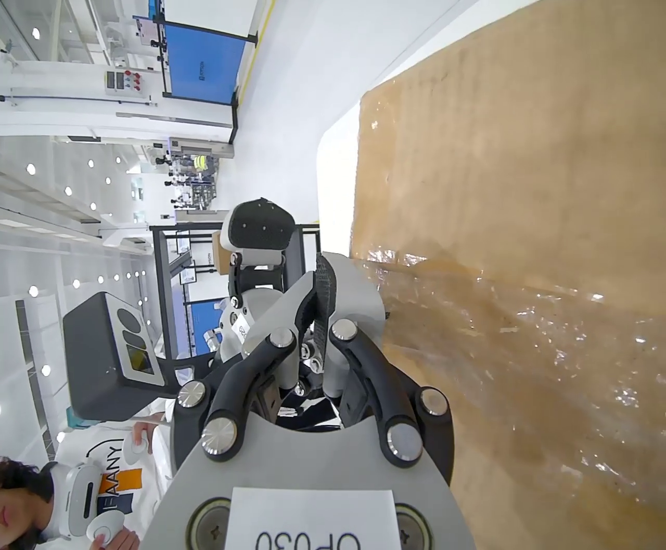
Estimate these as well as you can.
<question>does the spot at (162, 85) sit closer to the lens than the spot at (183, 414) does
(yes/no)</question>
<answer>No</answer>
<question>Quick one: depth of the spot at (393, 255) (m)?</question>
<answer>Approximately 0.13 m</answer>
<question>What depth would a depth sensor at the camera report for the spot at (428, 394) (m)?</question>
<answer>Approximately 0.07 m</answer>
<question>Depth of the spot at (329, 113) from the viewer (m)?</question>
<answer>Approximately 1.69 m</answer>
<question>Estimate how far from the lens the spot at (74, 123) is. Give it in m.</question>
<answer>Approximately 3.04 m</answer>
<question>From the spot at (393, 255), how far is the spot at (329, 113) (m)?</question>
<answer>Approximately 1.87 m</answer>
